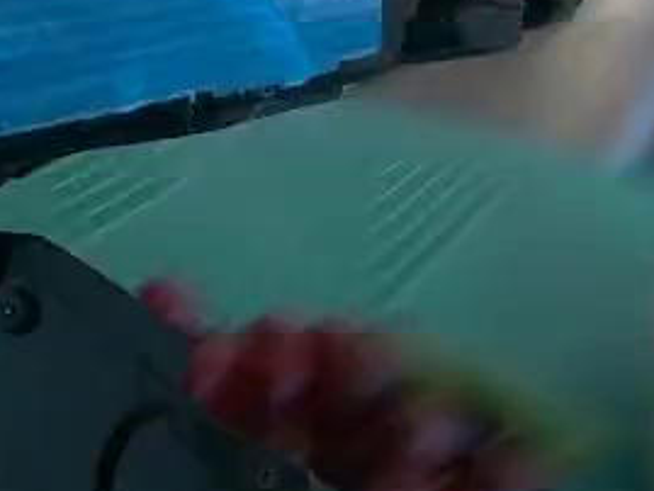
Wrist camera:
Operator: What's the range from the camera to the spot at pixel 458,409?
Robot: 209 mm
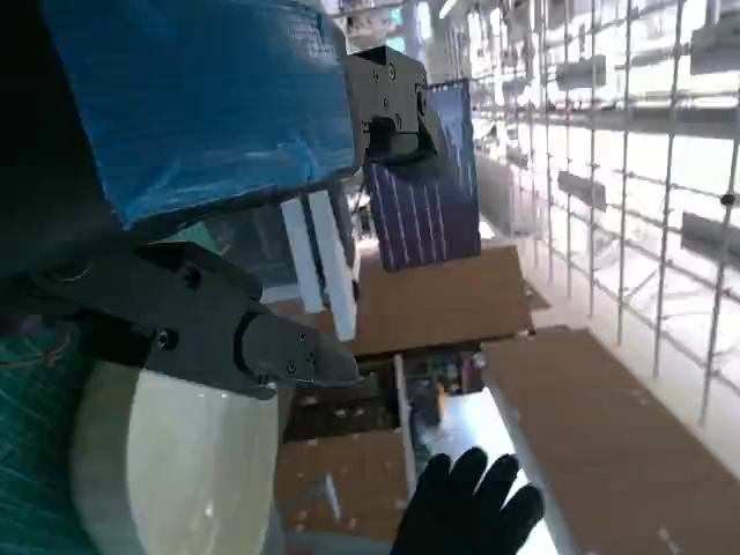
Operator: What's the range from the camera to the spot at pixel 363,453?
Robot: 2449 mm
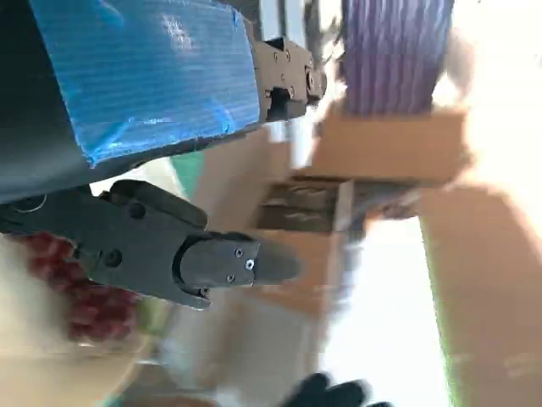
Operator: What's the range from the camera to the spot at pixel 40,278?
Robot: 256 mm
